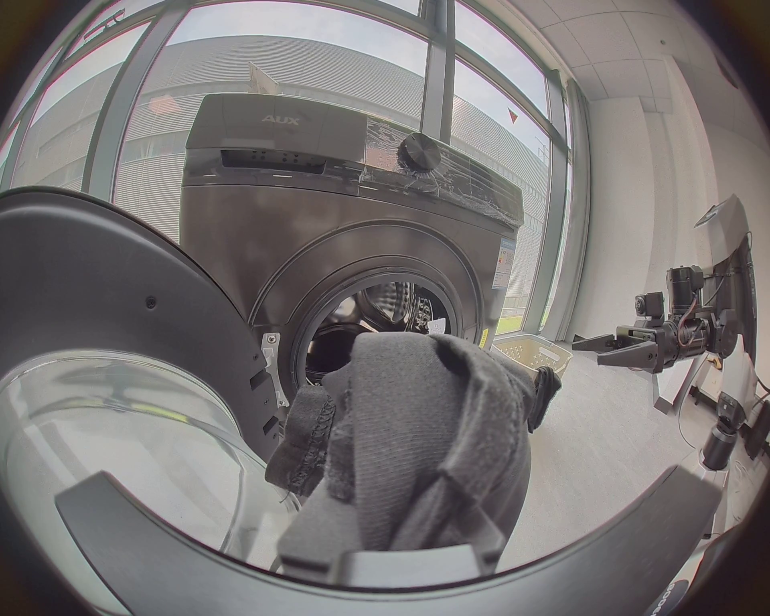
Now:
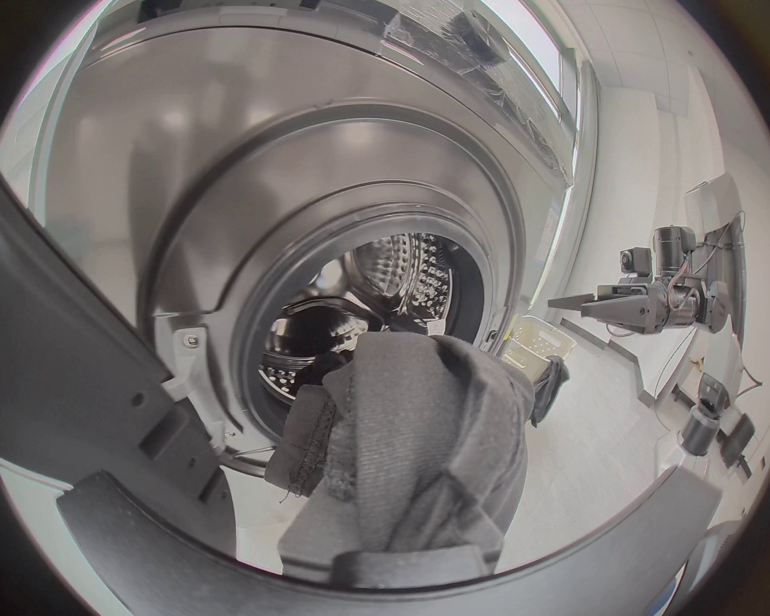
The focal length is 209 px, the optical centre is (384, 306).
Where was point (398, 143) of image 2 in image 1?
[373, 239]
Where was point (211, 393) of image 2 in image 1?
[277, 374]
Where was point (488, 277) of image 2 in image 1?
[450, 308]
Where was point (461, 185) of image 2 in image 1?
[415, 252]
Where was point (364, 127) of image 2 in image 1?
[352, 234]
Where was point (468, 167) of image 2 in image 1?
[419, 240]
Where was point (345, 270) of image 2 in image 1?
[358, 303]
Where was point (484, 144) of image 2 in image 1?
[428, 223]
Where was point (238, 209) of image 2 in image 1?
[299, 279]
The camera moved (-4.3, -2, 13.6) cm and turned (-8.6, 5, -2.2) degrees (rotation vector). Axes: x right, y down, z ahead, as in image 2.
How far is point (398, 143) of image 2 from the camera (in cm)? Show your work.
Match in image 1: (373, 239)
Lens distortion: too large to triangulate
Estimated depth ≈ 12.2 cm
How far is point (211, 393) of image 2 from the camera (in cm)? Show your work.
Match in image 1: (277, 374)
Lens distortion: too large to triangulate
Estimated depth ≈ 13.1 cm
